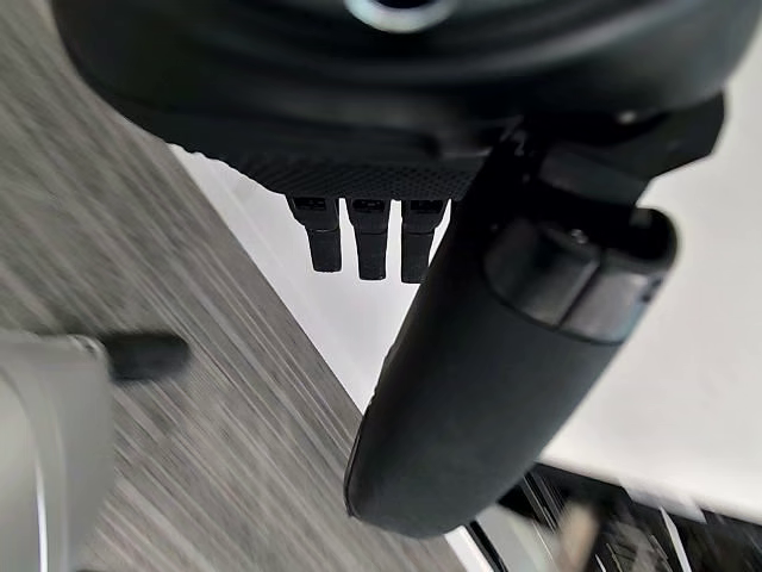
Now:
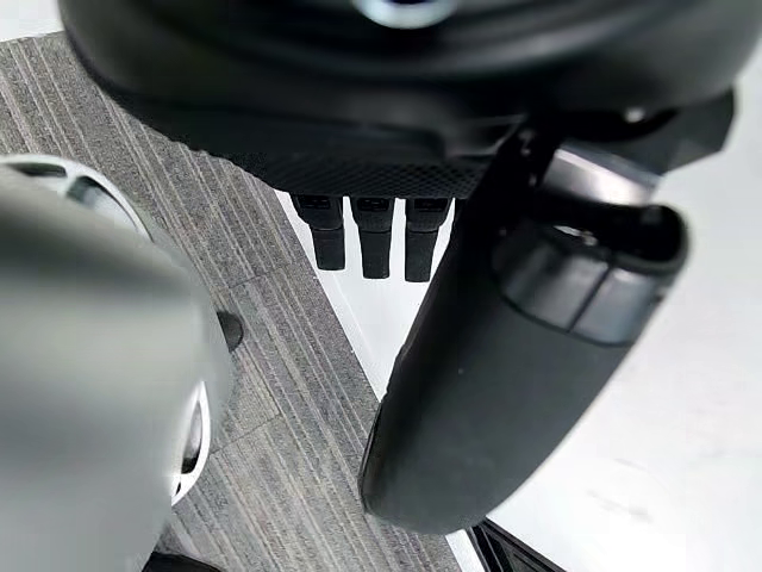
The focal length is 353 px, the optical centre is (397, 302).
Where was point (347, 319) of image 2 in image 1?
[269, 263]
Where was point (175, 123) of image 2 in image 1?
on the gripper
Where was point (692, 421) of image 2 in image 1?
hidden
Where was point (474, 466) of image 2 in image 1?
on the gripper
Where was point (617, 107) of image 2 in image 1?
on the gripper
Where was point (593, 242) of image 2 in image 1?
on the gripper
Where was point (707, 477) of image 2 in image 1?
hidden
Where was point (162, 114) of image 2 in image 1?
on the gripper
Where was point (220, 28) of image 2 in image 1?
on the gripper
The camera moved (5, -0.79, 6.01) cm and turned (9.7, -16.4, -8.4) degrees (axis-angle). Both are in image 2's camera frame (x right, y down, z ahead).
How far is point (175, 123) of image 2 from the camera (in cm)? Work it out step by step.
Same point in image 1: it moves with the camera, so can't triangulate
Depth by eye ~ 5.0 cm
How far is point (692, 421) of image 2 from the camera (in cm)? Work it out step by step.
Same point in image 1: hidden, so can't triangulate
Depth by eye ~ 16.6 cm
